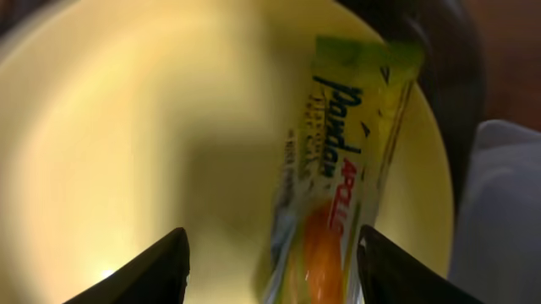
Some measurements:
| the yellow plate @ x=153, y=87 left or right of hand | Left. |
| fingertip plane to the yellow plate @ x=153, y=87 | 4.3 centimetres. |
